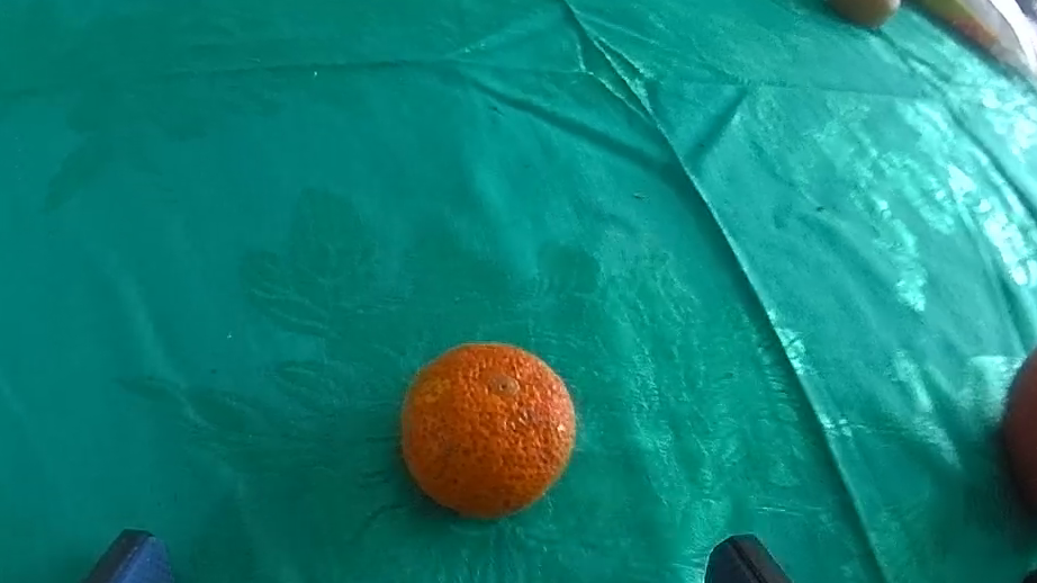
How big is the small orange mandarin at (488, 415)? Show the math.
Real span ≈ 3.2 cm
Edges: (488, 343), (488, 518)
Span in pixels = 518 - 343 = 175 px
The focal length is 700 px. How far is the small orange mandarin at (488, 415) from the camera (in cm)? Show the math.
Depth = focal length · real span / span in pixels = 700 · 3.2 / 175 = 12.8 cm
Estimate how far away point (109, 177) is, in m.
0.163
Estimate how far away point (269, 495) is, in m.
0.126
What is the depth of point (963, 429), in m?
0.167
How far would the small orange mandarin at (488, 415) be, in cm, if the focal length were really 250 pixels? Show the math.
Depth = focal length · real span / span in pixels = 250 · 3.2 / 175 = 4.6 cm
